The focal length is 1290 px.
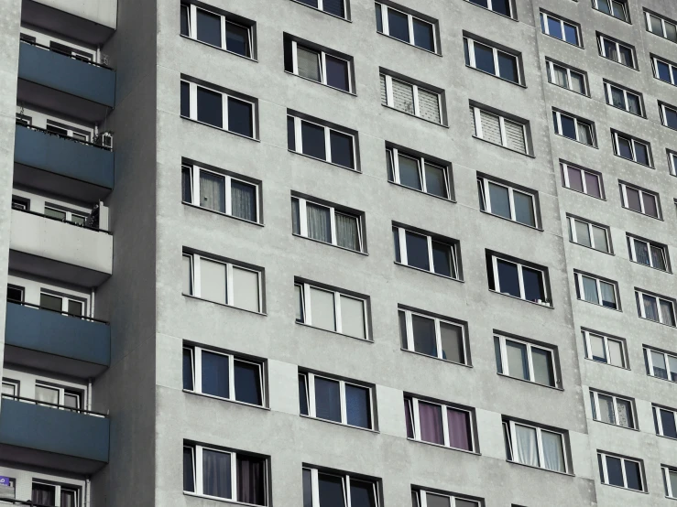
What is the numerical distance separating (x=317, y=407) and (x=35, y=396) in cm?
838

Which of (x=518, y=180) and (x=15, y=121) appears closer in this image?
(x=15, y=121)

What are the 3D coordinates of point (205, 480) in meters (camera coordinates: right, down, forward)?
(-3.70, 6.34, 35.94)

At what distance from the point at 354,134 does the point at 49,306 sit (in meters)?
12.3

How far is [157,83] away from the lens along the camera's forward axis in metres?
40.4

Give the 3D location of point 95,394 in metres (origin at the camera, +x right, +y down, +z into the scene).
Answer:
(-7.31, 4.26, 38.84)

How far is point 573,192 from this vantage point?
5562cm

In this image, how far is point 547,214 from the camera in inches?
1927

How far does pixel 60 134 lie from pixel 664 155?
31345 mm

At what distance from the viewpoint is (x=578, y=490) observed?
44.1 metres

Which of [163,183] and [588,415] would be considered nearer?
[163,183]

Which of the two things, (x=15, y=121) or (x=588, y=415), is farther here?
(x=588, y=415)

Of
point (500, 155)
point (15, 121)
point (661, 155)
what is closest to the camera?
point (15, 121)

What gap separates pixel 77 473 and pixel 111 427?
5.48 ft

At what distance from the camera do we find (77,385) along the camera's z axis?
39000mm

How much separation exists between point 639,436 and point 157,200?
23.9m

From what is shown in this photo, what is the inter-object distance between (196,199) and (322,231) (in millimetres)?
4721

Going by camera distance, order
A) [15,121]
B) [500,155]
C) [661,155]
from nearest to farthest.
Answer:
[15,121], [500,155], [661,155]

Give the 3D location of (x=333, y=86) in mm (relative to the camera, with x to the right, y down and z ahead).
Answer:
(-192, -5848, 45125)

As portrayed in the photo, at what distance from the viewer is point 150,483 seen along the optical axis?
34688 mm

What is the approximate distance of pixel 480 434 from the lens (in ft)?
139

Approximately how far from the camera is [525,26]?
52.8 meters

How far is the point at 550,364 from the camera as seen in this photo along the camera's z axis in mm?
46406
